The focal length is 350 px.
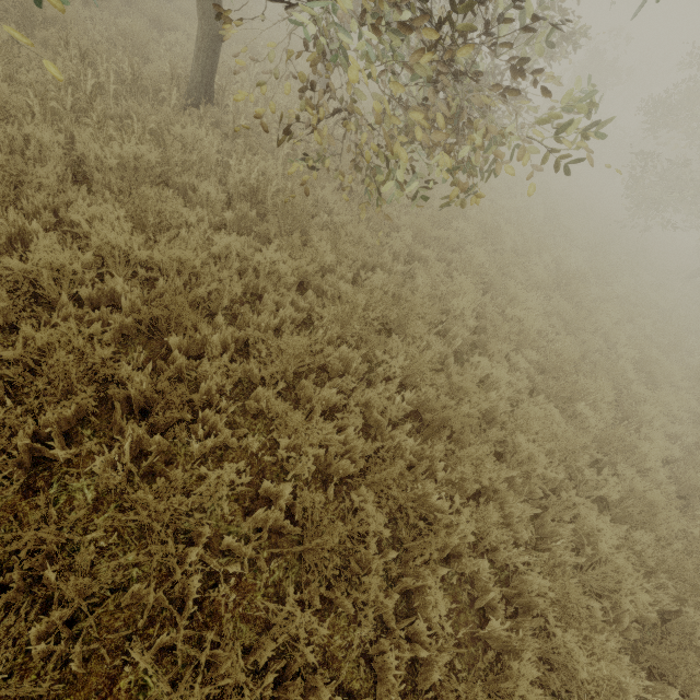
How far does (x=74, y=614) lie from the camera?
7.32ft

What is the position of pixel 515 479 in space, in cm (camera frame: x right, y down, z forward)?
(202, 158, 427)

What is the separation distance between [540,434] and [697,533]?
2557 millimetres

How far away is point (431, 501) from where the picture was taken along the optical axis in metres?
3.53

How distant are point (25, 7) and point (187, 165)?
4.55m

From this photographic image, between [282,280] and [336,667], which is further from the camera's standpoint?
[282,280]

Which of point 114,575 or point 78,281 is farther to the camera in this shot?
point 78,281

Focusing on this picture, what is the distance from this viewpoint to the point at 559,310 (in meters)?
7.84

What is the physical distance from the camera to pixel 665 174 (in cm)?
1512

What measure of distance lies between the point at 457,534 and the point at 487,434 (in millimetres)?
1500

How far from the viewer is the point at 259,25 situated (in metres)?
12.4

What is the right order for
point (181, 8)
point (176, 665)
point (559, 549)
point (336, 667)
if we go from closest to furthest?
point (176, 665) < point (336, 667) < point (559, 549) < point (181, 8)

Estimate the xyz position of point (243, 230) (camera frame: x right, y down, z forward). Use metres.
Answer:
(-1.55, -1.75, 5.10)

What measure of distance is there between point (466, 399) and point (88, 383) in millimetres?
3944

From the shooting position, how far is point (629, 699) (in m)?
3.20

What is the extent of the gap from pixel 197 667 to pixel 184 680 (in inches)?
7.0

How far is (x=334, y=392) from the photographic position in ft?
12.5

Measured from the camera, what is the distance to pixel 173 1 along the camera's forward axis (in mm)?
10195

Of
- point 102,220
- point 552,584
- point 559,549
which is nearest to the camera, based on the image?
point 552,584

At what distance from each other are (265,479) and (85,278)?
264 centimetres

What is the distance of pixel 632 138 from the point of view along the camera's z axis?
2980 cm

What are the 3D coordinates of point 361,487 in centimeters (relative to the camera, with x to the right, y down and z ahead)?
(11, 133, 340)

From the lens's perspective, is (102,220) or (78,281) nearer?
(78,281)
